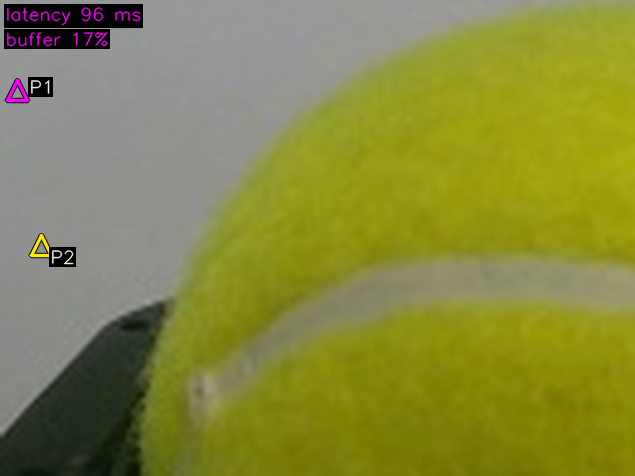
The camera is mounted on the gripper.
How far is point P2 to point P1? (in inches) Around 1.4 in.
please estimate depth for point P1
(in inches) Estimated at 8.9 in.
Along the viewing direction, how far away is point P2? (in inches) Depth: 8.3 in.
